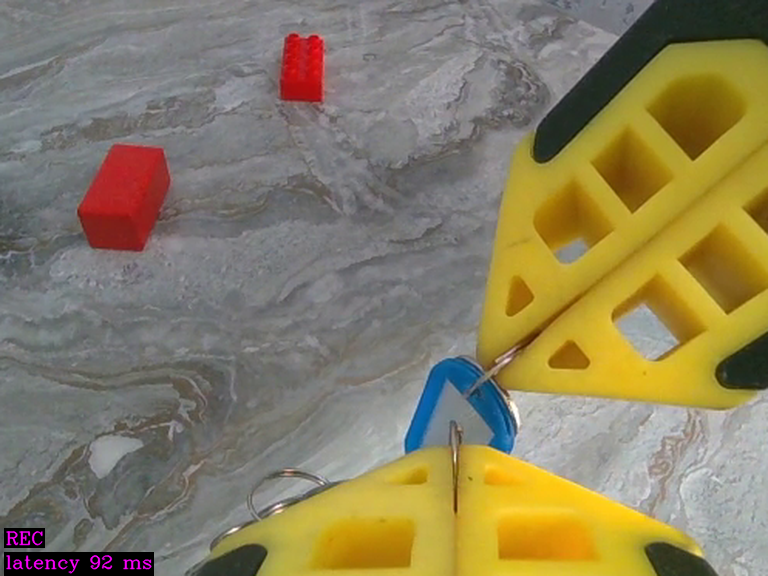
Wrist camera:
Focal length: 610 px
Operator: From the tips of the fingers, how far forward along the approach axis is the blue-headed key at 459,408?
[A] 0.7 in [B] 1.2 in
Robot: [A]
